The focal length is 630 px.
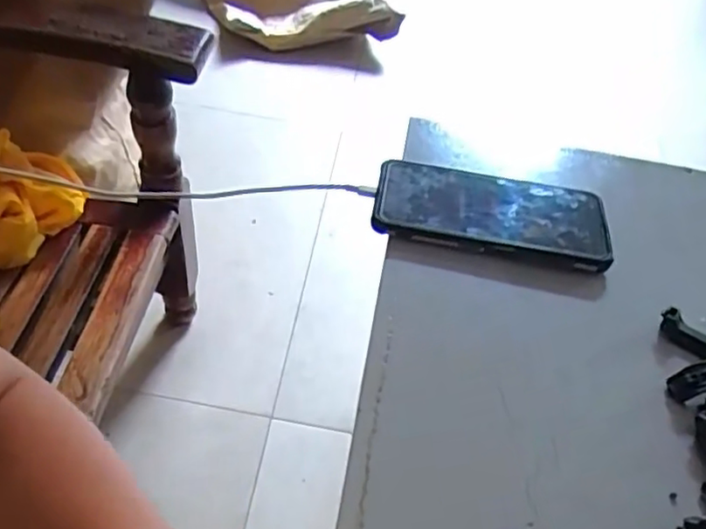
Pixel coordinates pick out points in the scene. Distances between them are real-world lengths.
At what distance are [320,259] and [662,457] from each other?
0.892 meters

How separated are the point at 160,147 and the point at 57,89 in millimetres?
153

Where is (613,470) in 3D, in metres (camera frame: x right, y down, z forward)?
(0.140, 0.112, 0.343)

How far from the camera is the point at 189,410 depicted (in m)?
0.971

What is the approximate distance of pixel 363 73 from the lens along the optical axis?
1.878 meters

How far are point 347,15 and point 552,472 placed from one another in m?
1.660

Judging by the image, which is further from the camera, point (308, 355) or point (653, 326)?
point (308, 355)

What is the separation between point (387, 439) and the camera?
0.340 meters

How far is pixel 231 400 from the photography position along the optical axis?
3.242 feet

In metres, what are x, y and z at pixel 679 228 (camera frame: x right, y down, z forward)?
(0.259, -0.028, 0.513)

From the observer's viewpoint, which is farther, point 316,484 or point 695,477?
point 316,484

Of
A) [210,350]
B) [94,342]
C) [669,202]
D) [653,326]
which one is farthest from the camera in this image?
[210,350]

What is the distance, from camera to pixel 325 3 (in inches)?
70.06

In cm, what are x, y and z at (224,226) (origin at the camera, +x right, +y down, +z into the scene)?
(-27.3, -8.0, 132.5)

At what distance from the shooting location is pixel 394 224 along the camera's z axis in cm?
44.7

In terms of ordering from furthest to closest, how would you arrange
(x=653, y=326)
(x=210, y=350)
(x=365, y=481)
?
1. (x=210, y=350)
2. (x=653, y=326)
3. (x=365, y=481)

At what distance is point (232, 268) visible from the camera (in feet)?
4.054

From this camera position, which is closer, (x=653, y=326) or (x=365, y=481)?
(x=365, y=481)

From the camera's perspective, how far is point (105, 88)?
2.475ft

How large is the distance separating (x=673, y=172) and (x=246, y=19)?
61.88 inches

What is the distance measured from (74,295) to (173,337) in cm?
37.2

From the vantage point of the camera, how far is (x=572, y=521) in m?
0.322
